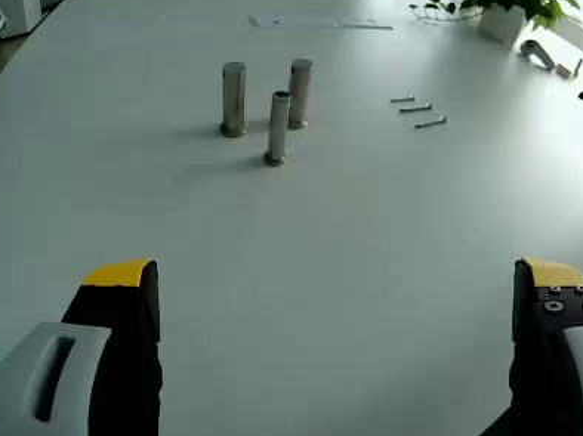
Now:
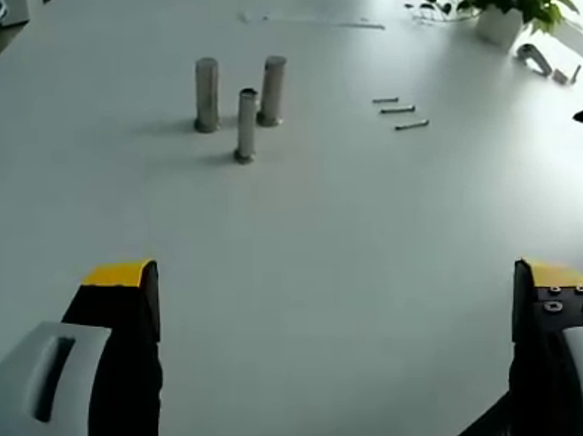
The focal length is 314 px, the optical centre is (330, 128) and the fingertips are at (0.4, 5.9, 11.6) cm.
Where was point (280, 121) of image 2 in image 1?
[305, 124]
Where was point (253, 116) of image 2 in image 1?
[285, 119]
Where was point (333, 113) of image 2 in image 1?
[353, 113]
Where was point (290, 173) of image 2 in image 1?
[317, 175]
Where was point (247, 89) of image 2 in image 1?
[280, 92]
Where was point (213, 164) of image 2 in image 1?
[242, 169]
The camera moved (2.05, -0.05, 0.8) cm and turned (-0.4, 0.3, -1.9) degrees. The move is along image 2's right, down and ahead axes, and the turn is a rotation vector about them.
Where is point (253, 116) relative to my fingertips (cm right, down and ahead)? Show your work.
In image 1: (285, 119)
Lens distortion: small
Corrected for the turn = (285, 119) rotated by (0.4, -0.3, 1.9) degrees = (284, 115)
Disparity in x = 284 - 253 = 31 px
Pixels from centre = 284 - 330 = -46 px
Depth = (focal length * move right - pixels from centre * move ahead) / disparity = (314 * 2.05 - (-46) * 0.8) / 31 = (643.7 - (-36.8)) / 31 = 680.5 / 31 = 22.0 cm
Right of the camera = (x - centre x) * depth / focal length = (253 - 330) * 22.0 / 314 = -5.4 cm
Down from the camera = (y - centre y) * depth / focal length = (116 - 128) * 22.0 / 314 = -0.8 cm
Offset = (right, down, depth) - fingertips = (-5.4, -0.8, 22.0) - (0.4, 5.9, 11.6) = (-5.8, -6.7, 10.4) cm
Between the fingers? no
